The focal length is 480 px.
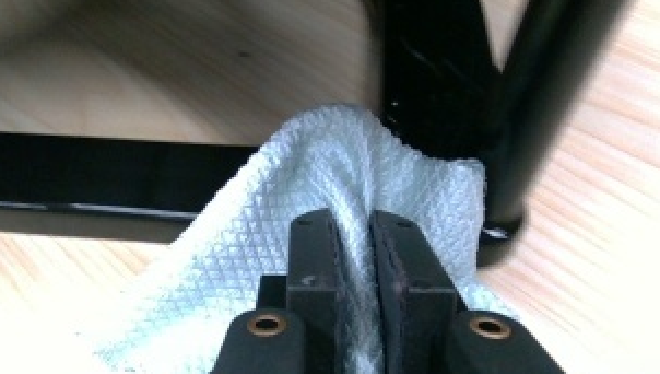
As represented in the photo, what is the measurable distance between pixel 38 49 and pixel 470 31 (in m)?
0.166

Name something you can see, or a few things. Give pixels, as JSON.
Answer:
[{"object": "white cloth", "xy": [278, 248]}]

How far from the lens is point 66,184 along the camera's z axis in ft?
0.437

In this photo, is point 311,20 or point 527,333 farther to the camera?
point 311,20

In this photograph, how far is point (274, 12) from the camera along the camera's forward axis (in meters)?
0.205

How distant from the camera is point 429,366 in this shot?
0.074 m

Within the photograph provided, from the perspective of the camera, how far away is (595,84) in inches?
7.12

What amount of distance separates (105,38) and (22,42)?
0.113ft

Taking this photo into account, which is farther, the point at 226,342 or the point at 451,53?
the point at 451,53

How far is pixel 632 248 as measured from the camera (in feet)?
0.447

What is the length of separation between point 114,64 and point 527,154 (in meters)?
0.152

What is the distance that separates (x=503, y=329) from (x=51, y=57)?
19.3 centimetres

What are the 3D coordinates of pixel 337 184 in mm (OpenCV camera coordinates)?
(2, 0, 107)

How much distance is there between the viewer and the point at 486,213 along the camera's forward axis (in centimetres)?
11.1

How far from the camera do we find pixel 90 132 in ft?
0.523

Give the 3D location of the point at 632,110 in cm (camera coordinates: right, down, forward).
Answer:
(10.5, -2.6, 17.2)

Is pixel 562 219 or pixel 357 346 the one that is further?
pixel 562 219

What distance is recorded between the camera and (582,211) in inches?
5.66
